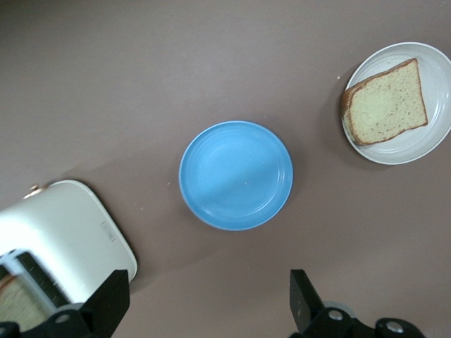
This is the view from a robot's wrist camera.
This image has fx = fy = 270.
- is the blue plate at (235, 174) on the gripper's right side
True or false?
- True
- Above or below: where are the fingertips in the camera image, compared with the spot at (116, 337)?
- Above
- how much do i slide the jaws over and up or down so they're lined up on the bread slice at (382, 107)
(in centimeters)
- Right: 26.4 cm, up: 14.3 cm
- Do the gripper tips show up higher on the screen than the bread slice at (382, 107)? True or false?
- False
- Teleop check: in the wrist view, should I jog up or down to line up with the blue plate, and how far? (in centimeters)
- Up: 2.9 cm
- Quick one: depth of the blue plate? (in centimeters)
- About 49.6 cm
